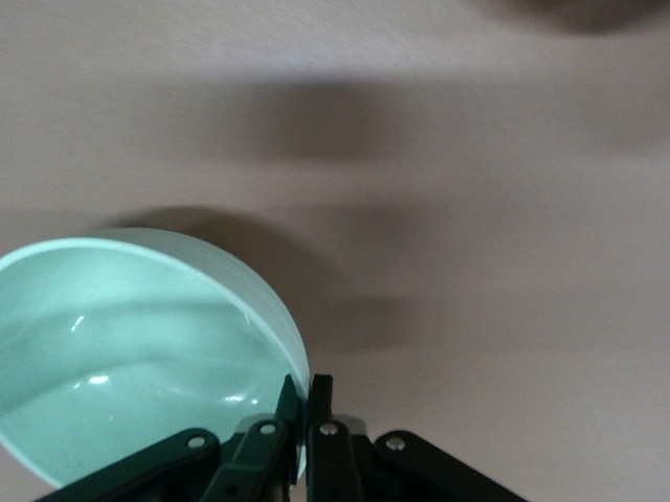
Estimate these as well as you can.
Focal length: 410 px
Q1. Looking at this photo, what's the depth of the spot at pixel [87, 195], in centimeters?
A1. About 17.5 centimeters.

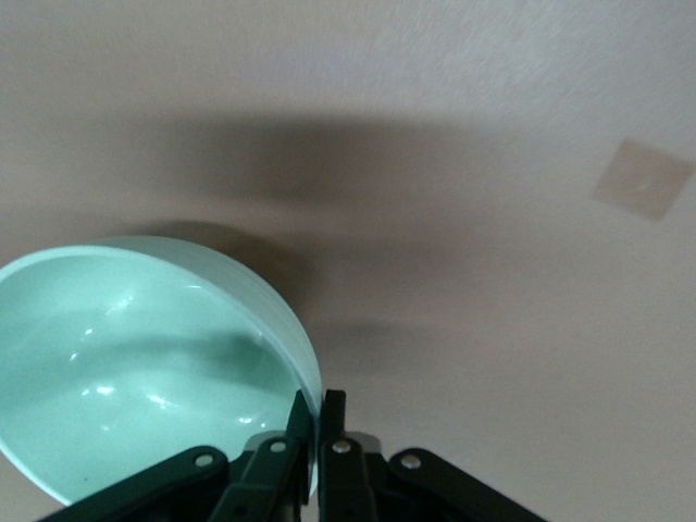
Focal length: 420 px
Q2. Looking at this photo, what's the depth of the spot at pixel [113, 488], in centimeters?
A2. About 9.9 centimeters.

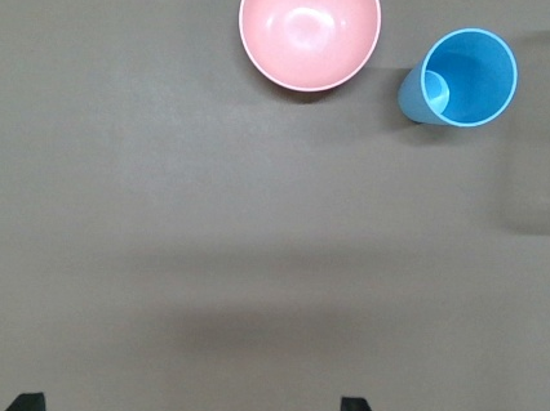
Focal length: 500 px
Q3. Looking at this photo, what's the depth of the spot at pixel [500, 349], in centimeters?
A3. About 58.2 centimeters.

